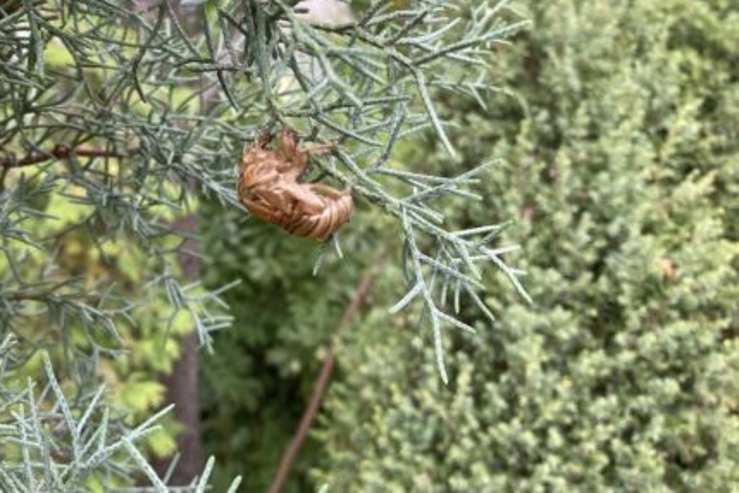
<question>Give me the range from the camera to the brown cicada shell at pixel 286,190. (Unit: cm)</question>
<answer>30.9 centimeters.</answer>
